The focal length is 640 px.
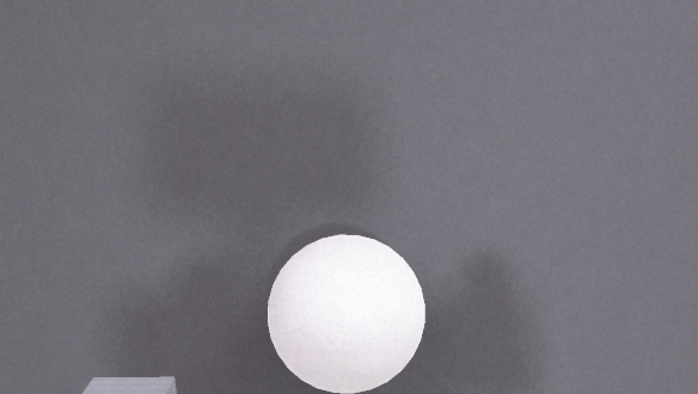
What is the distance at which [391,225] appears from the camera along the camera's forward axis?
20.0cm

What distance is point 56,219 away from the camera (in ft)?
0.67

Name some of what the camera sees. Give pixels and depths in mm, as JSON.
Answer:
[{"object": "ball", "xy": [346, 314], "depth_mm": 152}]

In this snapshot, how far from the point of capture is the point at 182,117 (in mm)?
209

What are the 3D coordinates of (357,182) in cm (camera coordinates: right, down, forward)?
(0.3, -0.5, 20.3)

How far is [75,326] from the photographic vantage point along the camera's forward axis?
0.641ft

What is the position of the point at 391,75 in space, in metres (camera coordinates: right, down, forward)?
(0.014, -0.040, 0.210)

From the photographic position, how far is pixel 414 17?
0.21m

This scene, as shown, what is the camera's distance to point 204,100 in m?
0.21

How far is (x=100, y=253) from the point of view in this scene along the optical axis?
200 mm

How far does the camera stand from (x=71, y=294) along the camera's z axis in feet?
0.65

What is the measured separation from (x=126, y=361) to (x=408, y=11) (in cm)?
14.4
